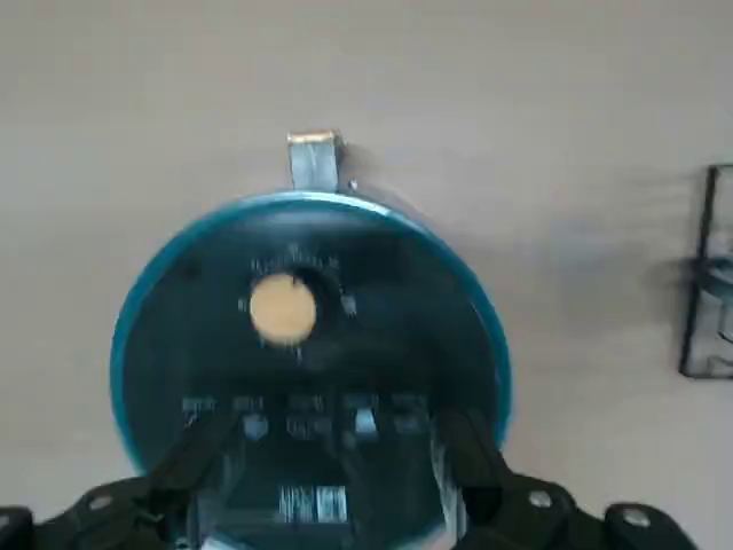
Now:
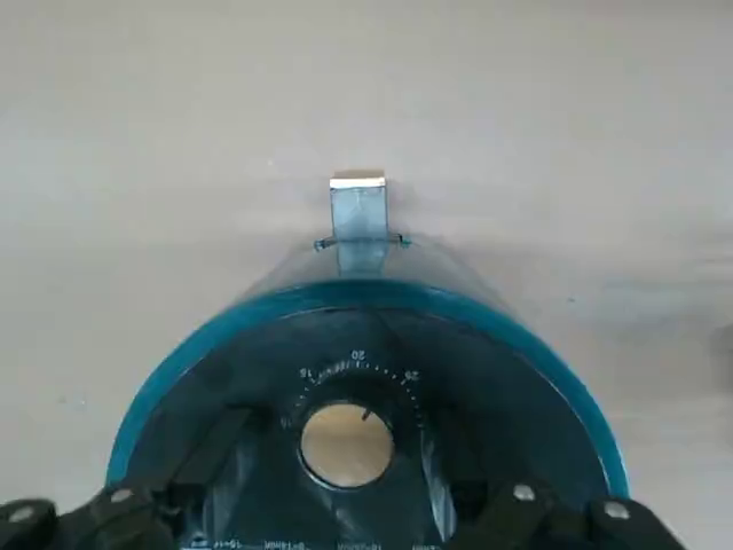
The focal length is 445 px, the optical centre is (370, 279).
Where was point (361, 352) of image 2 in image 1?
[295, 245]
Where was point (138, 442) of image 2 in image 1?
[132, 326]
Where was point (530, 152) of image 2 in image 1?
[475, 117]
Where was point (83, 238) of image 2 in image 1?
[83, 210]
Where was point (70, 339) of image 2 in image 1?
[76, 301]
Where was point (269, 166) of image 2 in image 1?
[245, 138]
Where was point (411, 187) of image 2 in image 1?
[371, 152]
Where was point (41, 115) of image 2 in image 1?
[42, 100]
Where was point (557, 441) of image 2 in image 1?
[445, 310]
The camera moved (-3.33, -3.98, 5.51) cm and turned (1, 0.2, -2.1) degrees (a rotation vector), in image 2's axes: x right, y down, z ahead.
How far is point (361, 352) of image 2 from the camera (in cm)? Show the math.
Match in image 1: (295, 245)
Lens distortion: small
Corrected for the turn = (295, 245) rotated by (-1, -0.2, 2.1) degrees = (295, 250)
Shift in y = 250 - 352 = -102 px
Pixels from centre = 250 - 279 = -29 px
Depth = (focal length * move down - pixels from centre * move ahead) / shift = (445 * (-3.98) - (-29) * 5.51) / (-102) = (-1771.1 - (-159.79)) / (-102) = -1611.31 / (-102) = 15.8 cm
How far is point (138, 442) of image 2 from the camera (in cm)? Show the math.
Match in image 1: (132, 326)
Lens distortion: small
Corrected for the turn = (132, 326) rotated by (-1, -0.2, 2.1) degrees = (128, 325)
Shift in y = 325 - 442 = -117 px
Pixels from centre = 325 - 279 = 46 px
Depth = (focal length * move down - pixels from centre * move ahead) / shift = (445 * (-3.98) - 46 * 5.51) / (-117) = (-1771.1 - 253.46) / (-117) = -2024.56 / (-117) = 17.3 cm
